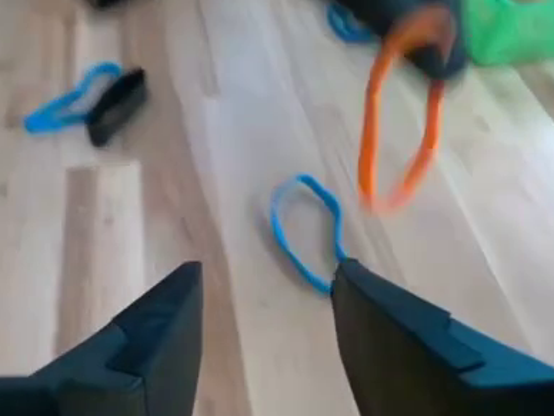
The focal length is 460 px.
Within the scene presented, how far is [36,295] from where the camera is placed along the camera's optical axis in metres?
0.222

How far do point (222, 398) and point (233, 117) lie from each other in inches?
6.76

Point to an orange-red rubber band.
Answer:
(400, 115)

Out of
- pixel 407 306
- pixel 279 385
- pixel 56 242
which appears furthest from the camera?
pixel 56 242

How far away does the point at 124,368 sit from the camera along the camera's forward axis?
0.187ft

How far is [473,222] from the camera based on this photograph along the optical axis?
268 millimetres

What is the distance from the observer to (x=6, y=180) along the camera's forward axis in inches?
10.21

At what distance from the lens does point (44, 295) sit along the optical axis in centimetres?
22.3

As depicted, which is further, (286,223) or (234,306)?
(286,223)

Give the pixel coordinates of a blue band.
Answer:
[66, 102]

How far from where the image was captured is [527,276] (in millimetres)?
251

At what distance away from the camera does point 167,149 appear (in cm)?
28.1

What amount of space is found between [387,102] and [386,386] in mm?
264

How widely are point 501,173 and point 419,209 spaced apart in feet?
0.199

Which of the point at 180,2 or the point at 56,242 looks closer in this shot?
the point at 56,242

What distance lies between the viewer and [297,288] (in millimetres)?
237

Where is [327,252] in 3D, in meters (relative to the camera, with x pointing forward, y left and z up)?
(0.250, -0.026, -0.023)

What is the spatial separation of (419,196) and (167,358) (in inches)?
9.17

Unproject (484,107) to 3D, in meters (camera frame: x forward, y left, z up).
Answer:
(0.319, -0.136, 0.066)
